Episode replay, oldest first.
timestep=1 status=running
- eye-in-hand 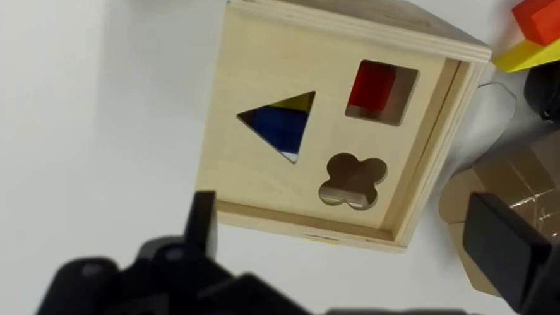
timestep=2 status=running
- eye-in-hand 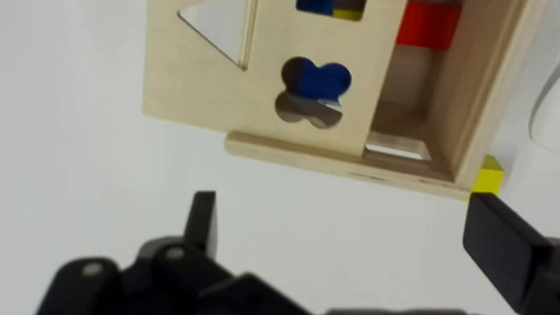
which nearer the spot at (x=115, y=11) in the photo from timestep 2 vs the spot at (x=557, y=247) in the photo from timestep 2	spot at (x=557, y=247) in the photo from timestep 2
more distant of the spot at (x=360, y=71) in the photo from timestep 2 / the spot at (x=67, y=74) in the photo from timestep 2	spot at (x=67, y=74) in the photo from timestep 2
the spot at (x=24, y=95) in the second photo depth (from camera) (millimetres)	415
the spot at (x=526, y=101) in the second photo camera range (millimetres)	372
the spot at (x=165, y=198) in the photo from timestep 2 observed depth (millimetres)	450
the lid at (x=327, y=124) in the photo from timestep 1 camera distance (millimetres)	280
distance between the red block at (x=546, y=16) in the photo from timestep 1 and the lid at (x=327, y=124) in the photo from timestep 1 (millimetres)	209
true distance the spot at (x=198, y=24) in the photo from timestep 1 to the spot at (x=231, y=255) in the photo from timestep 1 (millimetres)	237
